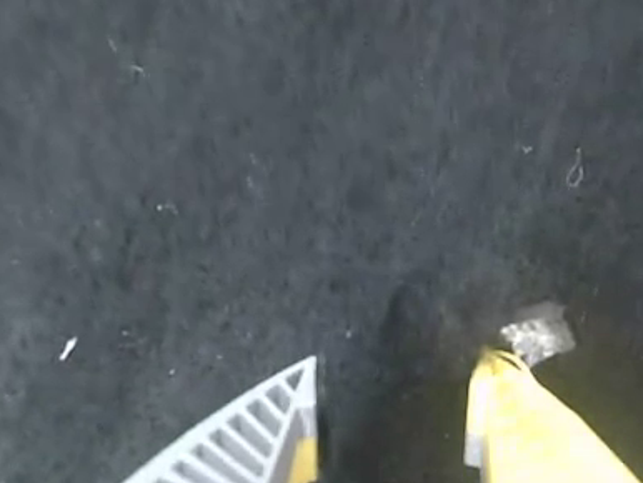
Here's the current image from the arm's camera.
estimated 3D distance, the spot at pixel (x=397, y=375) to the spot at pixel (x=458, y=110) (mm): 52
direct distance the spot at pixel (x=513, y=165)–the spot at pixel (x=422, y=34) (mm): 31
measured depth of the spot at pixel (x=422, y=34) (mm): 145
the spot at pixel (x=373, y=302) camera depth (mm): 141
